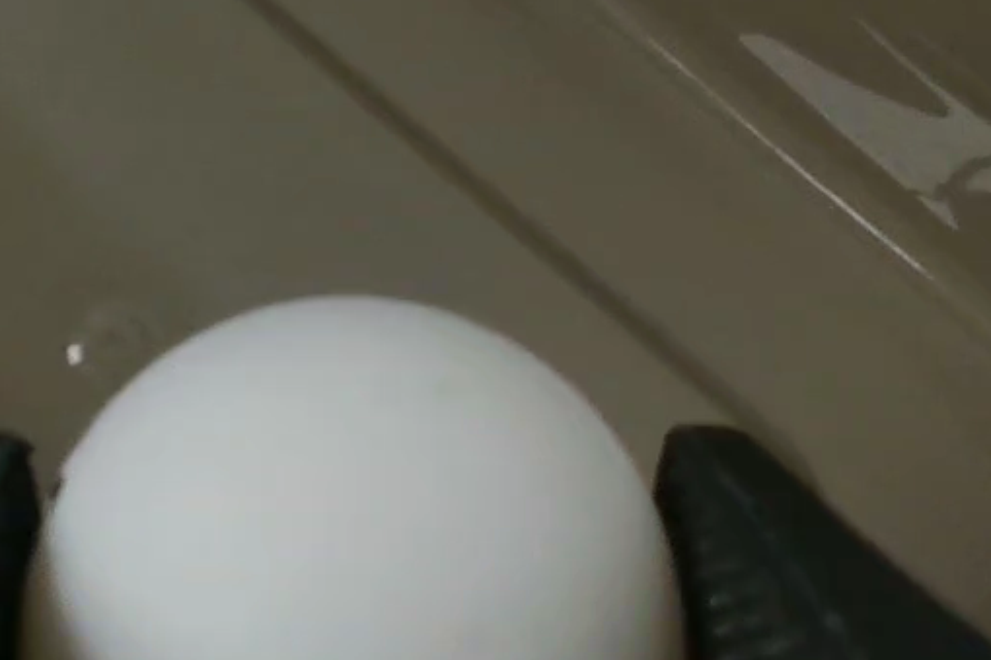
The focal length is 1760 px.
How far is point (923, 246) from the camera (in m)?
0.25
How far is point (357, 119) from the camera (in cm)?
25.2
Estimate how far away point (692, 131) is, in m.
0.25
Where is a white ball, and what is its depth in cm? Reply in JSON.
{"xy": [353, 594], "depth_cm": 8.9}
